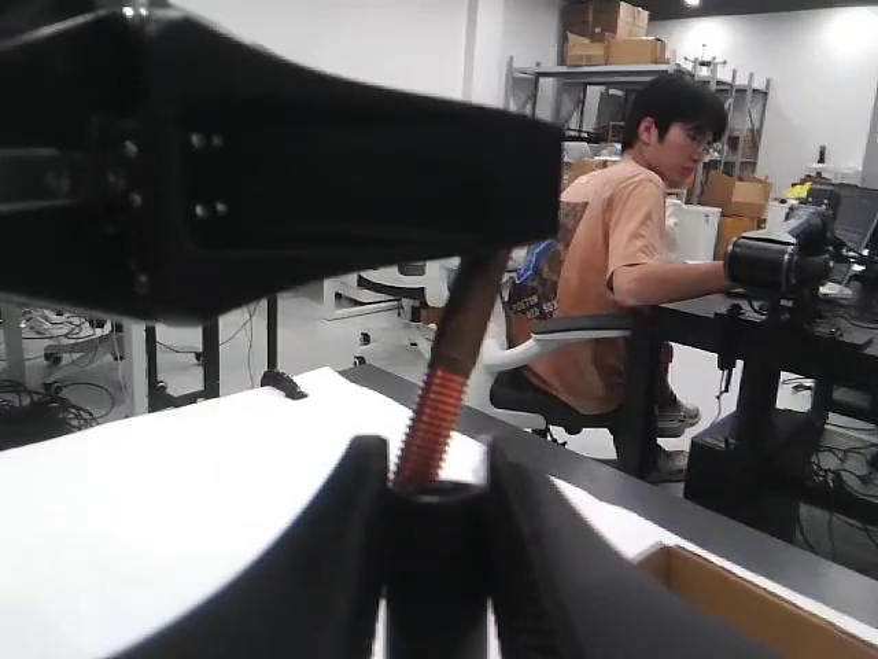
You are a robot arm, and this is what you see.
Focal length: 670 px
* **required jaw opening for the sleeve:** 11 centimeters
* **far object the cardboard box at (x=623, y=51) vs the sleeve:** the cardboard box
